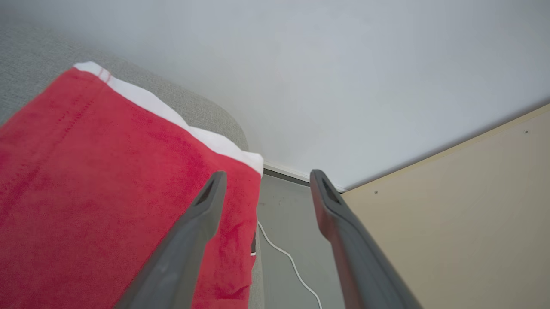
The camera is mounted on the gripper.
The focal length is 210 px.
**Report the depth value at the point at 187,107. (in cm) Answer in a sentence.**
The camera is 27.9 centimeters from the point at 187,107.

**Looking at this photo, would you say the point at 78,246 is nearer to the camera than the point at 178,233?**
No.

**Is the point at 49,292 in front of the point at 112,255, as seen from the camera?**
Yes.

